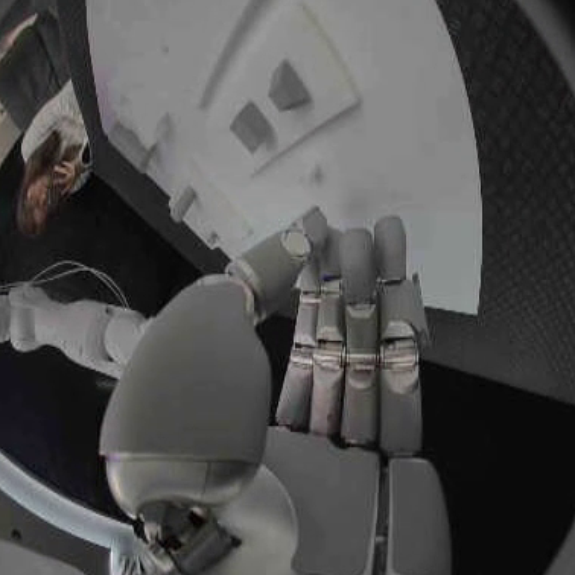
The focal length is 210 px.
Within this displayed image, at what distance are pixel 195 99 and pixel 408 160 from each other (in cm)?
15.4

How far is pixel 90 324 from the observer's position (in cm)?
26.7

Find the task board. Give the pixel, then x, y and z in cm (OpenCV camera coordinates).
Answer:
[358,172], at (4.9, -6.3, 13.1)

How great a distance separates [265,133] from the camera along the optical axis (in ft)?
0.404

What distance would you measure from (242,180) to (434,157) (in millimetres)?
165

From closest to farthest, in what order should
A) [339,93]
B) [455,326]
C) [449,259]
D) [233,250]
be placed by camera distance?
[339,93]
[449,259]
[455,326]
[233,250]

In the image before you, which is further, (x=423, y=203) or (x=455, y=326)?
(x=455, y=326)

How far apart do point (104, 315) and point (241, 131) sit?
38.3 centimetres

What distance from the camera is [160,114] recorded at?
0.524 feet

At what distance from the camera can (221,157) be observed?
182 millimetres

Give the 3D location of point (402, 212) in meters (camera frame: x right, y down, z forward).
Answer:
(0.082, -0.044, 0.133)

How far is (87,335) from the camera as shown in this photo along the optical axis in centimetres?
25.9

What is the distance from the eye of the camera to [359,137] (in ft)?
0.368

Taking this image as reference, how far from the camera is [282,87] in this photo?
8.6 cm

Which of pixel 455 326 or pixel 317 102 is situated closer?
pixel 317 102

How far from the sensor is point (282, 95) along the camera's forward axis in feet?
0.290

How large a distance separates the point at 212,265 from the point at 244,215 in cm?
35.2

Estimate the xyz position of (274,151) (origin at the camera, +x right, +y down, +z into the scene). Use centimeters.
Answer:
(-0.8, -8.1, 14.3)
